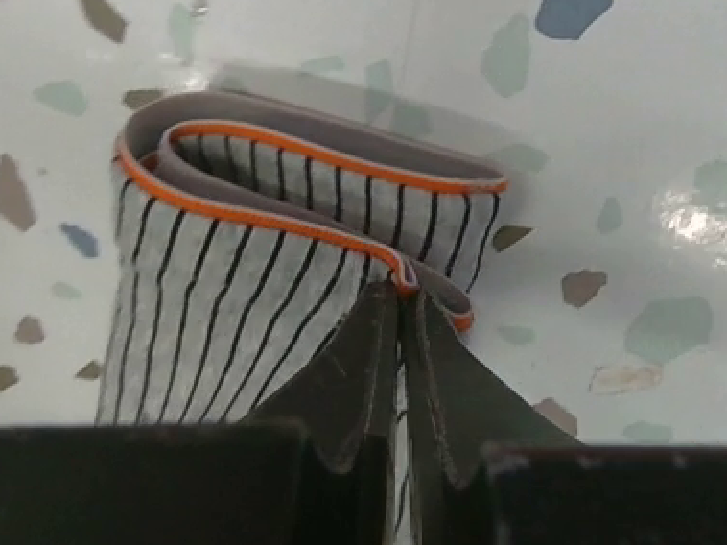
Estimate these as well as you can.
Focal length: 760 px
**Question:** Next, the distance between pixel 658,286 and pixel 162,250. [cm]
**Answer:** 10.9 centimeters

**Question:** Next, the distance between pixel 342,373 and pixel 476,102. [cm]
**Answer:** 8.2 centimeters

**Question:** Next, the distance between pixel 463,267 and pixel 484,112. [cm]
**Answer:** 3.5 centimeters

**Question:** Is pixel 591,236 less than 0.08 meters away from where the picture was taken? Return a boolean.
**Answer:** False

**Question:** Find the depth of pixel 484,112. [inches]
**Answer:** 6.3 inches

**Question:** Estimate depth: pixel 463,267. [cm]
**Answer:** 16.9 centimeters

